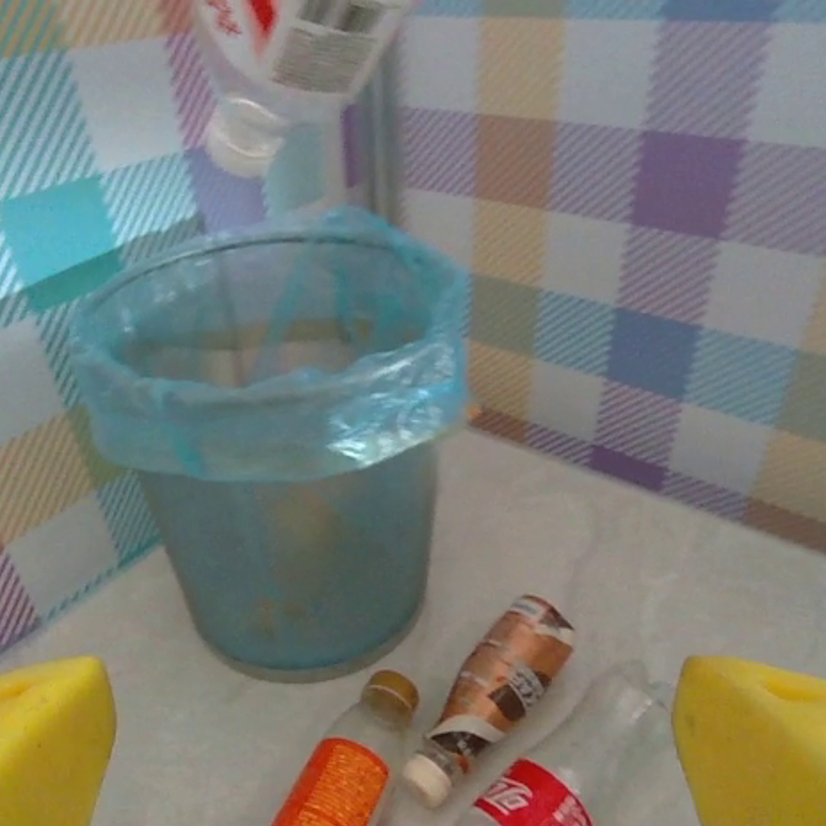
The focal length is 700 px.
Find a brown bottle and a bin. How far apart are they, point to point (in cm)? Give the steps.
Brown bottle: at (502, 684), depth ≈ 48.6 cm
Bin: at (298, 550), depth ≈ 47.0 cm
Difference across the image ≈ 17.0 cm
Depth difference = 48.6 - 47.0 = 1.6 cm
Total distance = sqrt(difference across the image^2 + depth difference^2) = sqrt(17.0^2 + 1.6^2) = 17.1 cm
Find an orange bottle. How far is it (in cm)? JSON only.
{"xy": [330, 793], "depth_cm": 41.7}
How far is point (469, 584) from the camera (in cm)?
63.3
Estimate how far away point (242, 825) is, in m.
0.463
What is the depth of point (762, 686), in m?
0.079
